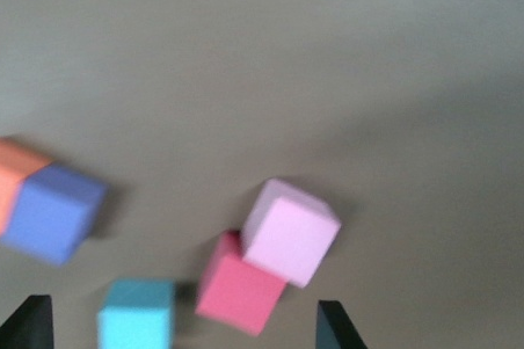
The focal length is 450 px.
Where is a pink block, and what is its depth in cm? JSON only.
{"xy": [291, 228], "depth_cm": 37.3}
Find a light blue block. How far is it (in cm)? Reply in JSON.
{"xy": [136, 314], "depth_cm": 39.3}
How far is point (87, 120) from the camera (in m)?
0.42
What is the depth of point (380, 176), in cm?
42.6
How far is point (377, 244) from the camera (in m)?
0.44
